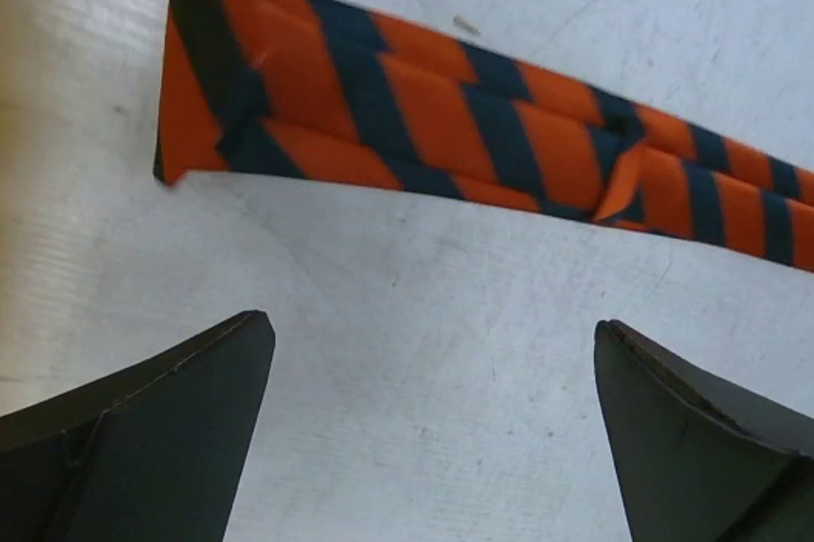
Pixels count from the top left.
Determine if the end effector, advanced 140 mm along its pointing direction, would still be short of the fabric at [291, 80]. Yes or no?
Answer:
no
Could you tell me how far to the left or right the fabric is from the fingers? In mm, please. A rough figure will do.
Answer:
left 50 mm
